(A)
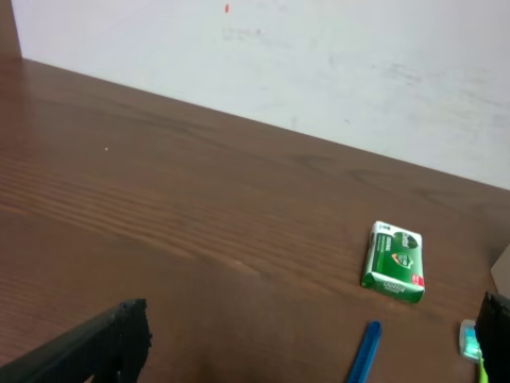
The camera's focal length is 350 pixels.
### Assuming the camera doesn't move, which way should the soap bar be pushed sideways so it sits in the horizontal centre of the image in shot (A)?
left

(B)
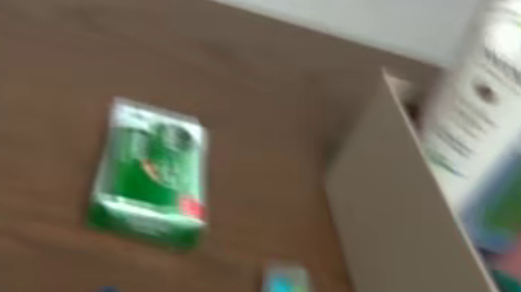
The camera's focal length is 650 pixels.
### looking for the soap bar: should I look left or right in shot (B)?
left

